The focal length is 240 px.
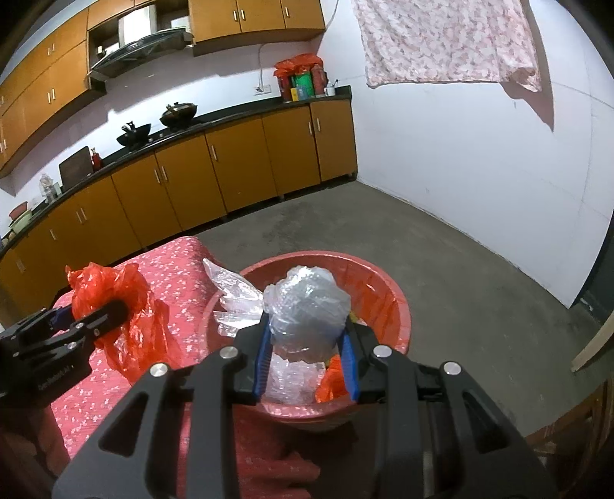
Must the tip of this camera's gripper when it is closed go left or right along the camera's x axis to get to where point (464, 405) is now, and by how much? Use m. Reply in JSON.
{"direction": "right", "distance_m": 0.045}

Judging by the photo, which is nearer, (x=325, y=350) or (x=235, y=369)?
(x=235, y=369)

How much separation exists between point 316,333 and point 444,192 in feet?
4.592

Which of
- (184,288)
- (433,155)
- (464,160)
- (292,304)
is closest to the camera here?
(292,304)

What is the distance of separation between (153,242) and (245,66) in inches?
67.10

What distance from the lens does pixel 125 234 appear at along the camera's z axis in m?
1.390

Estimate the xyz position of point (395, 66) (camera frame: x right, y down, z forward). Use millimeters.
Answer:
(551, -1134, 1037)

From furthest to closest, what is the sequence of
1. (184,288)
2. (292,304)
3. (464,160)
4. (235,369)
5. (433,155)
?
(433,155)
(464,160)
(184,288)
(292,304)
(235,369)

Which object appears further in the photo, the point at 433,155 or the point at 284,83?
the point at 284,83

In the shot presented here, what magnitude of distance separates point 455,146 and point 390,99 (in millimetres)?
564

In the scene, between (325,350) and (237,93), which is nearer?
(325,350)

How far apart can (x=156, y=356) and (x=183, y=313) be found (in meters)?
0.221

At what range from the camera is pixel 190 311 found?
31.8 centimetres

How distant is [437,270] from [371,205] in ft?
2.427

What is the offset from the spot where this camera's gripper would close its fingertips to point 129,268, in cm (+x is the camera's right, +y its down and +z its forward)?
(-14.1, -2.2, 2.0)

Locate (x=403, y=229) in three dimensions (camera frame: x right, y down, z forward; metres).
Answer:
(0.565, -0.123, 1.278)

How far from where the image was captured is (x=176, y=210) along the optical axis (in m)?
1.503

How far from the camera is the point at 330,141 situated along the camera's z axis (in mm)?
1718

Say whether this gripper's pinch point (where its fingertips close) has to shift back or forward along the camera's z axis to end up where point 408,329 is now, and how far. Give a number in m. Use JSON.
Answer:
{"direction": "forward", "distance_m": 0.116}

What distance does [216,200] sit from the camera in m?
1.605

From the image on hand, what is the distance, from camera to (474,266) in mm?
923

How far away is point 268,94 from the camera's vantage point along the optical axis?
1804mm

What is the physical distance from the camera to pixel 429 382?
62 millimetres

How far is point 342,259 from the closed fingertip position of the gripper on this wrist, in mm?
256

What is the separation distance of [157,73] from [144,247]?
4.976ft

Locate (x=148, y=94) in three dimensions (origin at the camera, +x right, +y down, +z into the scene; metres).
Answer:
(-1.357, -1.352, 1.349)

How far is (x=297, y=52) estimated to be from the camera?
1.666m
